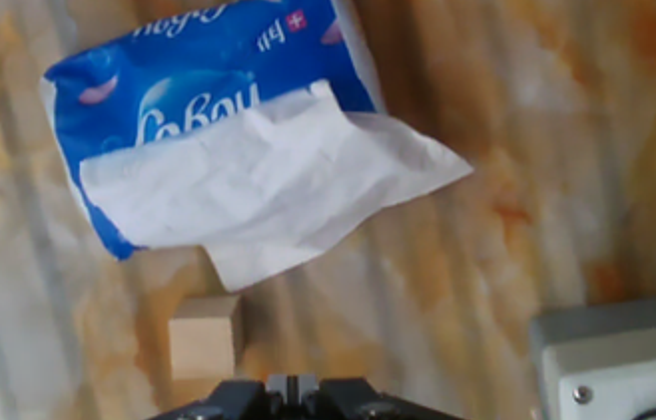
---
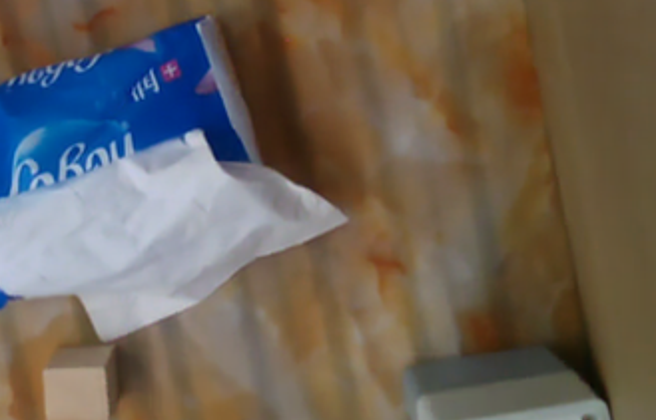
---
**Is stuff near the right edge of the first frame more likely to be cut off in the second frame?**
no

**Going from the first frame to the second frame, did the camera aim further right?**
yes

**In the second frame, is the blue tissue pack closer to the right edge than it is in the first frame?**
no

